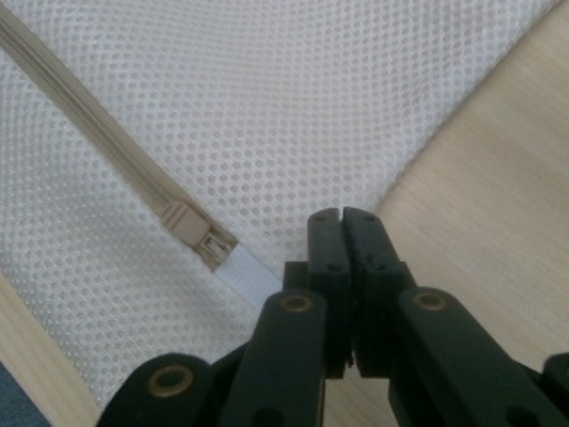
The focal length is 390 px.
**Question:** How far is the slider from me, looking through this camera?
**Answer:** 5.6 inches.

